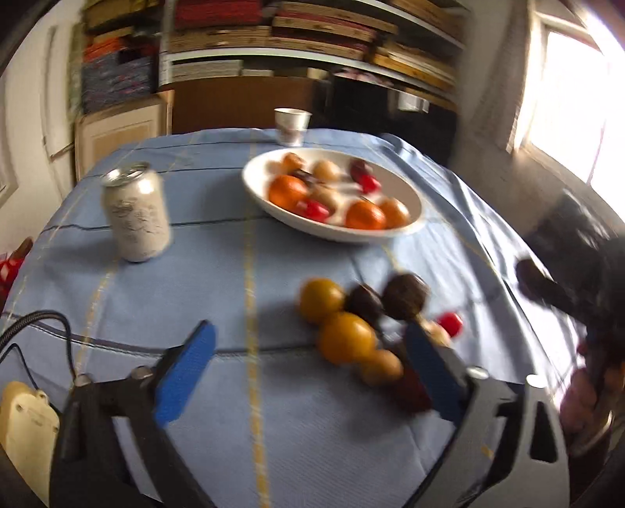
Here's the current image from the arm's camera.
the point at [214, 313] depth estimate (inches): 7.2
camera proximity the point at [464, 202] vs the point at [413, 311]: point at [413, 311]
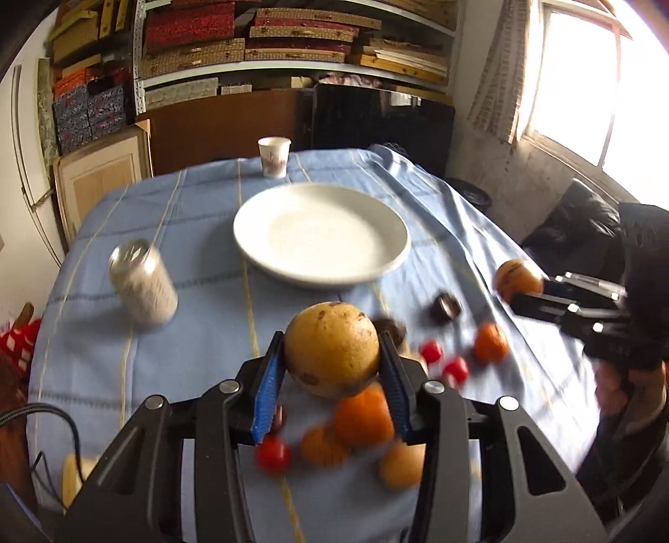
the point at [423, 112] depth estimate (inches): 50.0
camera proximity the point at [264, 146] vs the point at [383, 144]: point at [264, 146]
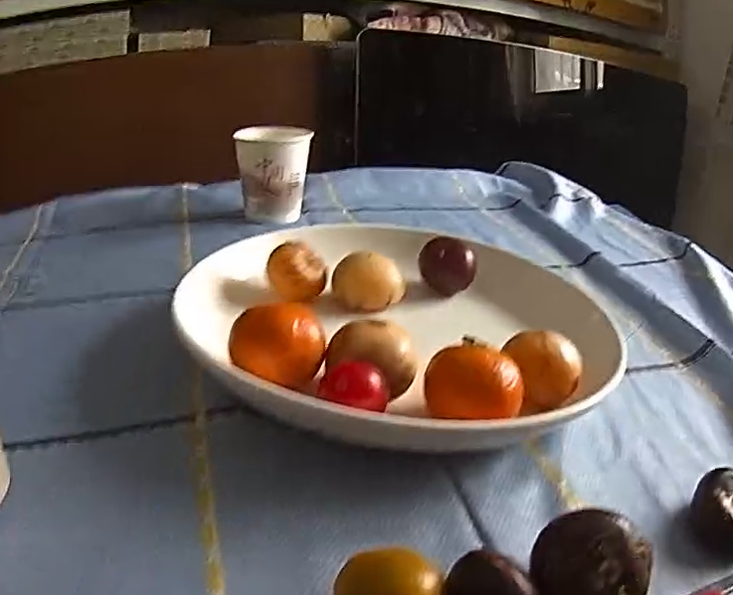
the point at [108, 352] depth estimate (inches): 13.4
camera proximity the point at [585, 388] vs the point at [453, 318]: point at [585, 388]
